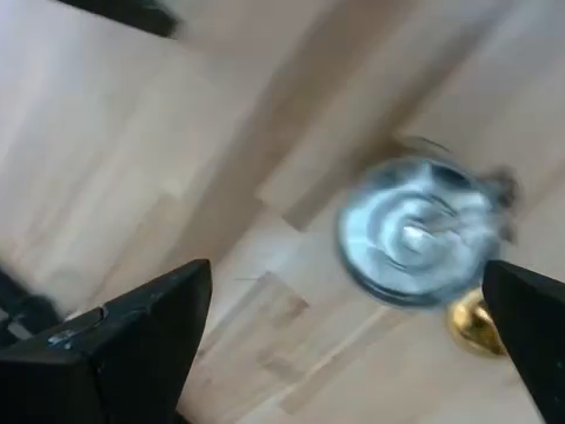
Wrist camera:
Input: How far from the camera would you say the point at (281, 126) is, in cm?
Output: 26.3 centimetres
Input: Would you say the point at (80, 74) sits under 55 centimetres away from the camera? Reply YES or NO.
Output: YES
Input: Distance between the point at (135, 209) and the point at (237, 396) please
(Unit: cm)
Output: 18.6 centimetres
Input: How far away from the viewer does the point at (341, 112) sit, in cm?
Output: 25.0 centimetres
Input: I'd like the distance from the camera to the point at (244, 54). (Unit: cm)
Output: 25.5 centimetres
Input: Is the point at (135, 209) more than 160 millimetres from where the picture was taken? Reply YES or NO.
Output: YES
